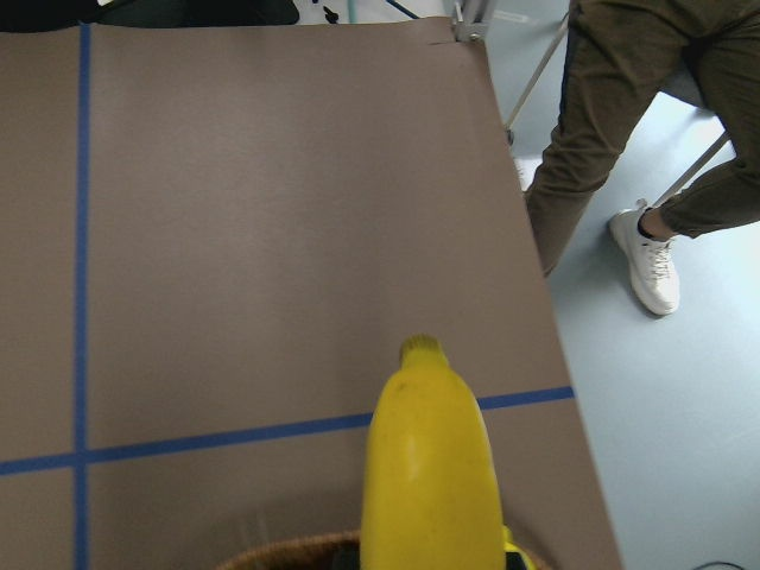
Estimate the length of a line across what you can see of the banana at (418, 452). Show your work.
Physical size ≈ 3.2 cm
Edge pixels: (367, 452), (489, 452)
Size in pixels = 489 - 367 = 122 px
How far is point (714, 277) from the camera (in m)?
1.484
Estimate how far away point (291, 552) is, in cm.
37.2
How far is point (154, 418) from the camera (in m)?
0.426
